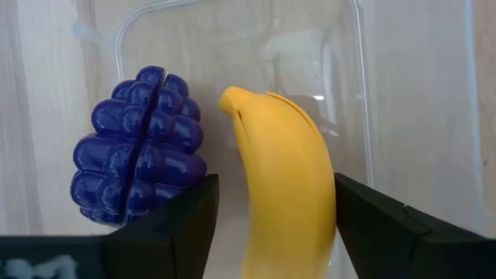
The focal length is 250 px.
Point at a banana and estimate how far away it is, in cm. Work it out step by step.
Position in the image: (283, 174)
Edges: (248, 186), (333, 175)
Span in pixels = sqrt((333 - 248)^2 + (186 - 175)^2) = 86 px
Real span: about 3.2 cm
Depth = focal length * real span / span in pixels = 250 * 3.2 / 86 = 9.3 cm
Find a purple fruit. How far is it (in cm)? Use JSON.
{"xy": [139, 159], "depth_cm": 8.2}
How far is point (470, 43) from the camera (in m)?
0.106
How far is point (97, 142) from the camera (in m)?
0.082
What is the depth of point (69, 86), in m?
0.136
